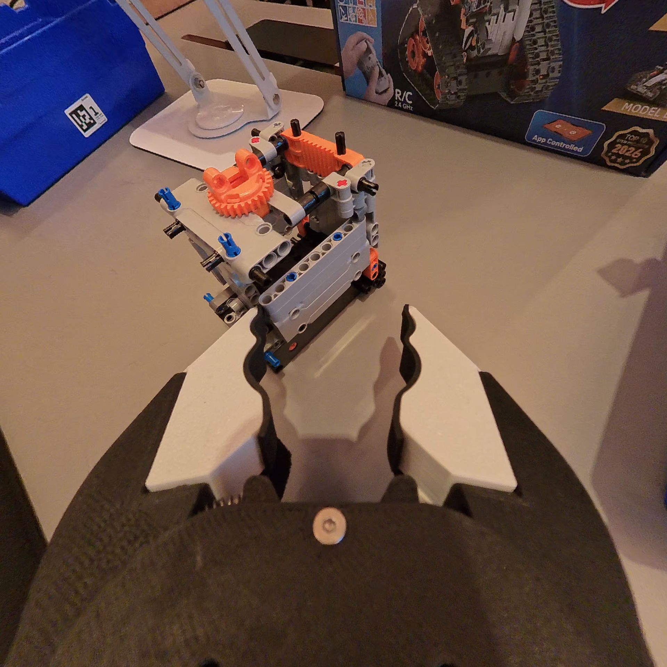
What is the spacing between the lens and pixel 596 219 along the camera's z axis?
8.25 inches

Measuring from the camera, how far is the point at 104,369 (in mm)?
213

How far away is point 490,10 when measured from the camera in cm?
20.6

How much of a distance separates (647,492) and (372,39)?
1.338 feet

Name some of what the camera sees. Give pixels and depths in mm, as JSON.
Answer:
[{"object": "grey table", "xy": [505, 288], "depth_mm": 195}, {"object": "blue bin", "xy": [54, 72], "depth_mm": 306}, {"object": "printed toy box", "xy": [505, 72], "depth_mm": 227}, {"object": "grey brick assembly", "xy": [288, 223], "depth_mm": 125}, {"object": "orange gear", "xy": [238, 195], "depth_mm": 123}]

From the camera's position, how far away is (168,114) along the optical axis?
382 mm

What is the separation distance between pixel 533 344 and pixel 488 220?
0.360 feet

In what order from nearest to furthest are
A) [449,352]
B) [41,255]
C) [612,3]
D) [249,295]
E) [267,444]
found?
1. [267,444]
2. [449,352]
3. [249,295]
4. [612,3]
5. [41,255]

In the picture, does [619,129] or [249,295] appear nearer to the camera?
[249,295]

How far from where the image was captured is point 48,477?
0.593ft

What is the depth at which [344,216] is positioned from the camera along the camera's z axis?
0.14 m

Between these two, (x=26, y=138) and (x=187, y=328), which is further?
(x=26, y=138)

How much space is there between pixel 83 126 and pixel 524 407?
1.805ft

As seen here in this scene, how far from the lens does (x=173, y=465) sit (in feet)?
0.21

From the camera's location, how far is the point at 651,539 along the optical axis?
0.13m

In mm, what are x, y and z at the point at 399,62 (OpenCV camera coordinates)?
(65, -267, 275)

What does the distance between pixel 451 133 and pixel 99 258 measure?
369 millimetres

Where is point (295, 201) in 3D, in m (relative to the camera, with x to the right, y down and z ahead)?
(-0.017, -0.058, 0.124)
